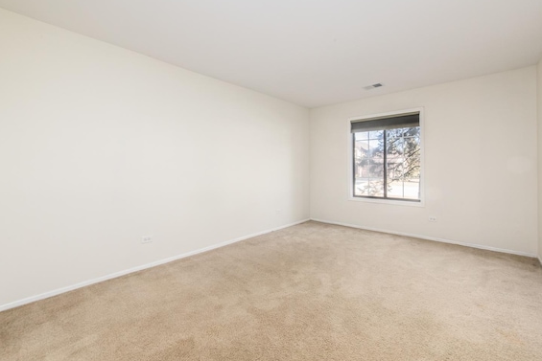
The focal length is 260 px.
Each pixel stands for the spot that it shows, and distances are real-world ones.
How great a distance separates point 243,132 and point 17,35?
2830 millimetres

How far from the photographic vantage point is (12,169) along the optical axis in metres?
2.36

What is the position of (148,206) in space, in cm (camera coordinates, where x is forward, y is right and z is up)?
(329, -156, -33)

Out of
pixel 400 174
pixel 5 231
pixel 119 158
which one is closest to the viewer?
pixel 5 231

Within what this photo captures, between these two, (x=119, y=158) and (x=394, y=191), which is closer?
(x=119, y=158)

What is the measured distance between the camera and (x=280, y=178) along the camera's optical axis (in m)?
5.23

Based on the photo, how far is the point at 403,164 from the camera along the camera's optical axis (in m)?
4.72

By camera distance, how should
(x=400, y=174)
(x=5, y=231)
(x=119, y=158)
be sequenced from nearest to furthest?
(x=5, y=231) < (x=119, y=158) < (x=400, y=174)

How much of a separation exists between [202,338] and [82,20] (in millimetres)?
3053

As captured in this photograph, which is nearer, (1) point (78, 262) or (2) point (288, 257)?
(1) point (78, 262)

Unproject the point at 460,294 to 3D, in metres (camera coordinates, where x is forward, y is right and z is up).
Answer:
(2.50, 1.86, -1.11)

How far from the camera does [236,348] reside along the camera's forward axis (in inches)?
71.1

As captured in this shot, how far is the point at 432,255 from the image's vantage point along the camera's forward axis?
3593 millimetres

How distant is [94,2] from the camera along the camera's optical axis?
7.23 feet

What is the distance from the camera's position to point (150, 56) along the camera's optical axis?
3232 mm

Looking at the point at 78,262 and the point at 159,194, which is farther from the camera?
the point at 159,194

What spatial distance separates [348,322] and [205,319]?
3.83ft

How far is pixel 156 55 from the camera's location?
3.18 m

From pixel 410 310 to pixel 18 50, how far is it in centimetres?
422

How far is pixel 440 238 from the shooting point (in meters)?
4.22

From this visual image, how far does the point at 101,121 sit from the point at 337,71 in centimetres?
308

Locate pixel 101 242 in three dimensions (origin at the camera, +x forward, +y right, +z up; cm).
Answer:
(292, -190, -69)

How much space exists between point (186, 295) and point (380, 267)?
2278mm
